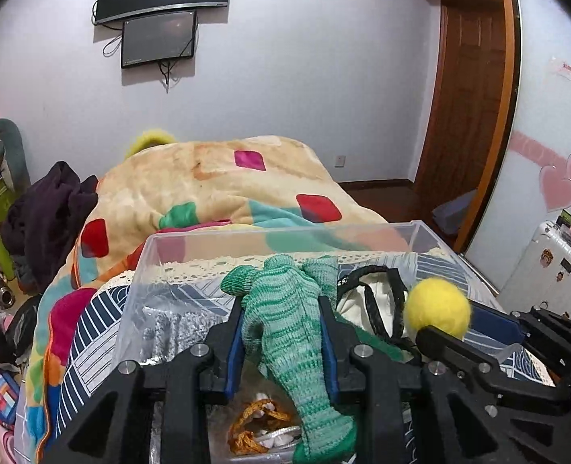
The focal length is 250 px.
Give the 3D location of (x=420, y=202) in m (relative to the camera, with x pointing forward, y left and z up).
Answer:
(1.922, -1.178, 0.267)

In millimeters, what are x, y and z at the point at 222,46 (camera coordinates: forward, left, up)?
(1030, 338, 1009)

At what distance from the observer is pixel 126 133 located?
1086mm

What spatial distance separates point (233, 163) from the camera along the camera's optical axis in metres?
0.626

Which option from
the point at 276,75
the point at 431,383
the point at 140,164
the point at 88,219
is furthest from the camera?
the point at 276,75

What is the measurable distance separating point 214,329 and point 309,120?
1.611 m

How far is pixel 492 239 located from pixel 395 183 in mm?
1263

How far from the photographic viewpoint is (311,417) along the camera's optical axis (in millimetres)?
64

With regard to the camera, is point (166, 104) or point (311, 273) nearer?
point (311, 273)

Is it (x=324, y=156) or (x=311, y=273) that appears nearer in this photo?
(x=311, y=273)

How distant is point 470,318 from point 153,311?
0.187 metres

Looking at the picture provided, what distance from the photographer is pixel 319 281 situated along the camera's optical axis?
0.125 meters

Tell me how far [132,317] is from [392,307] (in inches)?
7.47

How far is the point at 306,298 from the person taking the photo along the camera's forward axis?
105 mm

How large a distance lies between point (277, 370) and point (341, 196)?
1.866 feet

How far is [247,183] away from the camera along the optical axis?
54.6 centimetres

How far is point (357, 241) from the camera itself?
0.223 meters

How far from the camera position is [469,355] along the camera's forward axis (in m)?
0.081

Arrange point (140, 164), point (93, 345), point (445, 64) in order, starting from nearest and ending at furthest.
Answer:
point (93, 345)
point (140, 164)
point (445, 64)

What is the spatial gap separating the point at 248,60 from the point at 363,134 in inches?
39.23

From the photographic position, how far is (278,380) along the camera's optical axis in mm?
79

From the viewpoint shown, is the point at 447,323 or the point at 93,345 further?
the point at 93,345

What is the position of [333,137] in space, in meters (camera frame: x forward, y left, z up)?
(1.634, -0.337, 0.669)
